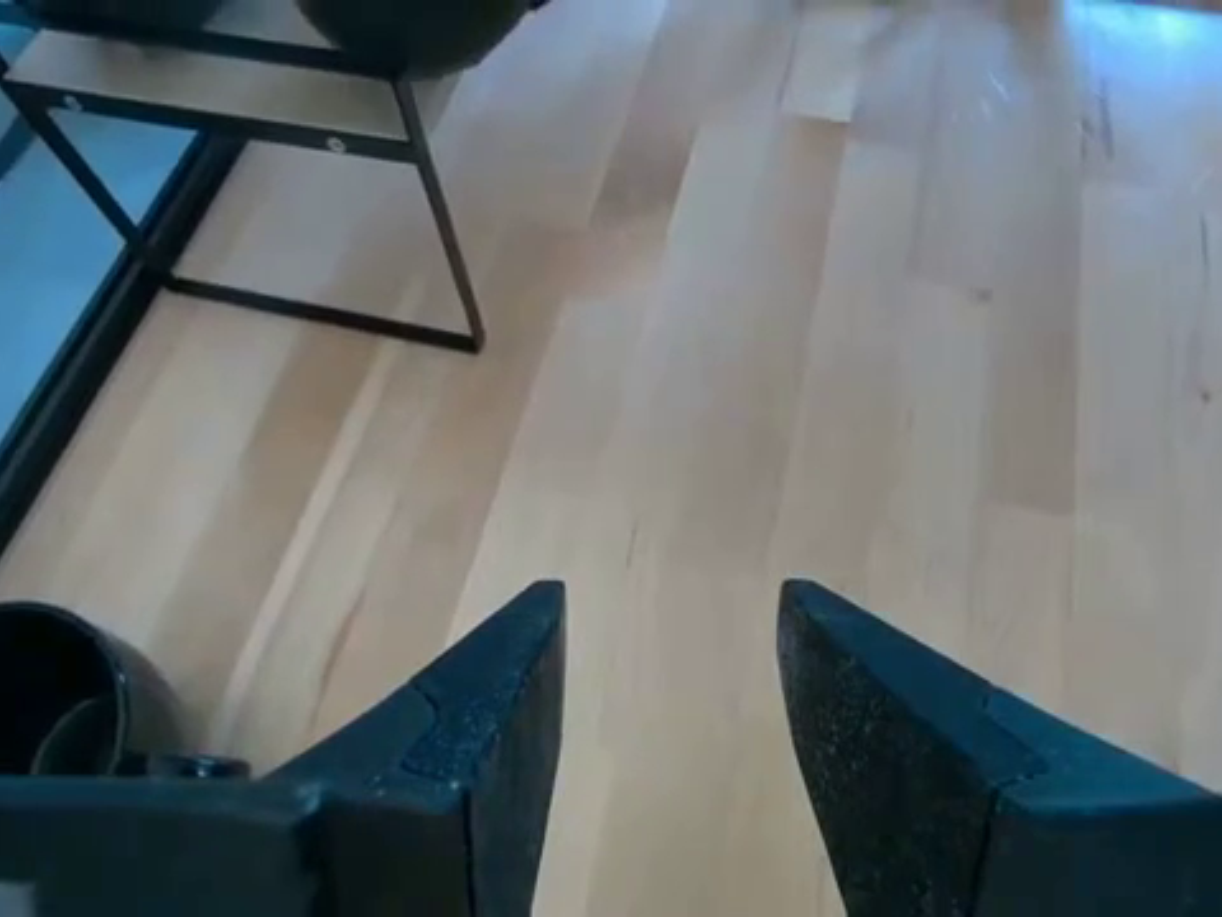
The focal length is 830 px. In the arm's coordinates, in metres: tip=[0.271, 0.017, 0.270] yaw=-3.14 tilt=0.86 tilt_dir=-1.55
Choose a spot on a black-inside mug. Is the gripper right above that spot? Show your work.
Black-inside mug: pixel (16, 691)
Going straight down, the gripper lands at: (636, 831)
Error right in the picture ≈ -0.268 m
Error up in the picture ≈ 0.052 m
Picture right, in the arm's axes = (cos(yaw), sin(yaw)) = (cos(-3.14), sin(-3.14)) = (-1.000, -0.002)
Picture up, in the arm's axes = (-sin(yaw), cos(yaw)) = (0.002, -1.000)
Move = error right × picture right + error up × picture up = -0.268 × (-1.000, -0.002) + 0.052 × (0.002, -1.000) = (0.268, -0.051) m
New position = tip + move = (0.271, 0.017) + (0.268, -0.051) = (0.539, -0.034) m
Length of the move = √(0.268² + (-0.051)²) = 0.273 m
Lined up (within 0.02 m)? 0.273 ≥ 0.02, so no
